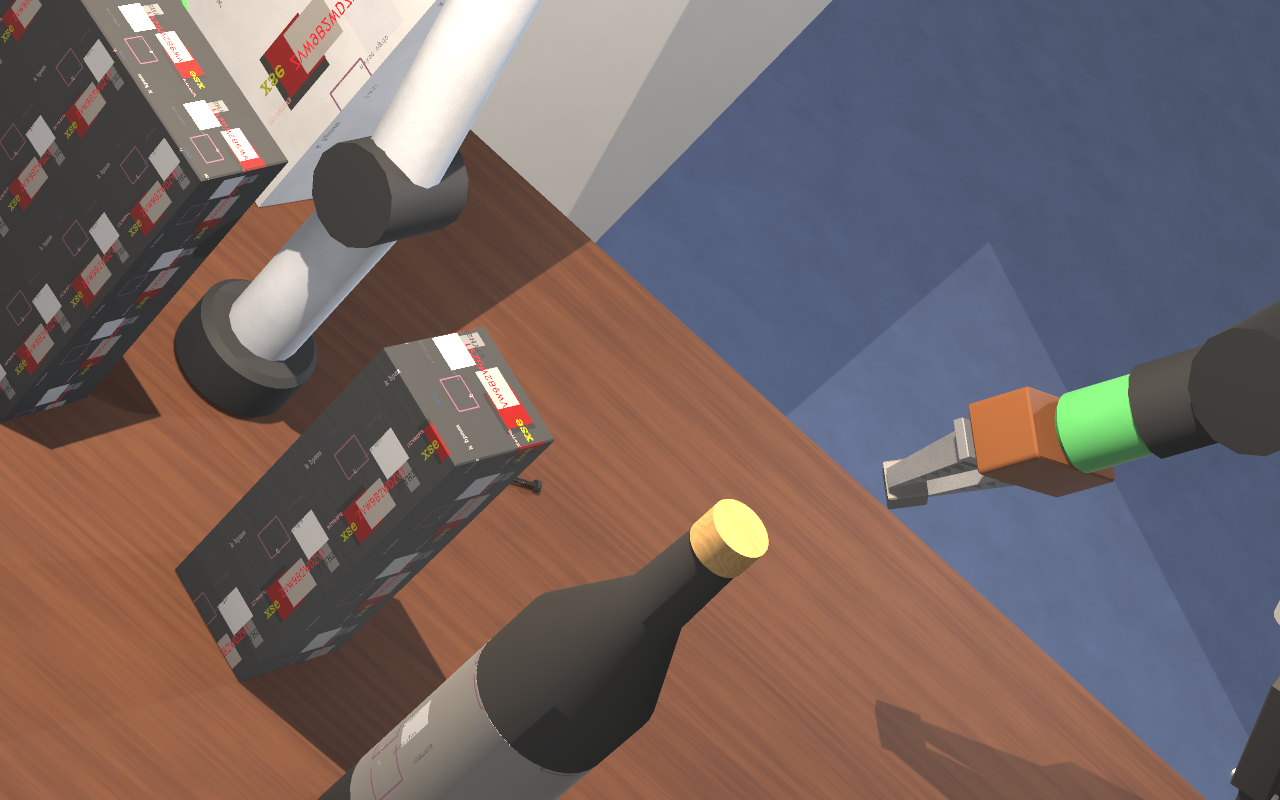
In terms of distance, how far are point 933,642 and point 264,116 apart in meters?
0.518

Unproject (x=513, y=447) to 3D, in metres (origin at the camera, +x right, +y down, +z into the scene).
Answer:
(-0.059, 0.022, 1.455)

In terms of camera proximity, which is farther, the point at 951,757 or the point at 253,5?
the point at 951,757

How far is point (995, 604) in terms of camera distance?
322.5 cm

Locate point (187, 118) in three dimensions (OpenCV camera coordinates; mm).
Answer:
(-209, -130, 1443)

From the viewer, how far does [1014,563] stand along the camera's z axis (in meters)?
3.287

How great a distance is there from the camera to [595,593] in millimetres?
1394

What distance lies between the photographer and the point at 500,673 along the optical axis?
140.9cm

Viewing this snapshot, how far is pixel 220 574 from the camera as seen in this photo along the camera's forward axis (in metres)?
1.538

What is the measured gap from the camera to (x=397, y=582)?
5.065 feet

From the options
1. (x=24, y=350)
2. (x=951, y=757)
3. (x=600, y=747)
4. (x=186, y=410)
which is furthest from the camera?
(x=951, y=757)

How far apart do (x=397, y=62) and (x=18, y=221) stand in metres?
0.265

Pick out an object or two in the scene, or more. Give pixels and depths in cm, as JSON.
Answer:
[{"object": "bottle", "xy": [558, 680], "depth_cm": 138.9}]

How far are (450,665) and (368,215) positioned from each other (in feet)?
0.824

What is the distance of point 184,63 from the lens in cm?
146.4

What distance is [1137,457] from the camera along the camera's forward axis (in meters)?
1.572

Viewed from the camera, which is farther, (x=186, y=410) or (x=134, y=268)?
(x=186, y=410)

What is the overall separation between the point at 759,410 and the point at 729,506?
57.4cm
